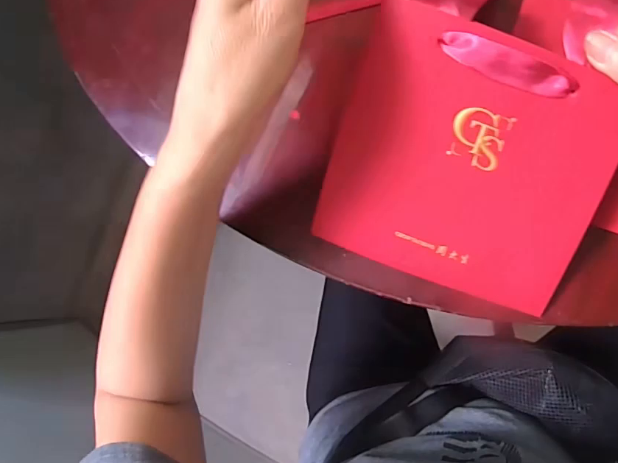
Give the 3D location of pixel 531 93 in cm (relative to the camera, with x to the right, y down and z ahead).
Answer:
(10.0, -6.3, 18.2)

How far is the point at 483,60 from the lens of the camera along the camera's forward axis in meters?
0.183

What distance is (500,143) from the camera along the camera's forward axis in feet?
0.661

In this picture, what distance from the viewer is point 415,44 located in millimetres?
197

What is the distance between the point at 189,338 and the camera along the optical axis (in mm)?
281

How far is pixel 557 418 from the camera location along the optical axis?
13.69 inches

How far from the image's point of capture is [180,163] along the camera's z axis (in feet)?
0.618

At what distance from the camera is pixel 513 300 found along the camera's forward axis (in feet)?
0.767

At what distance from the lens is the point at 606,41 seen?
158mm

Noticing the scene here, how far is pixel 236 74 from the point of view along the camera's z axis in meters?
0.165

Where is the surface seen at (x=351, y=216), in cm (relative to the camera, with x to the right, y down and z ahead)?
(2.4, -0.9, 25.0)

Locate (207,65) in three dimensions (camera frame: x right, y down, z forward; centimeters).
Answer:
(-4.3, -6.0, 16.7)
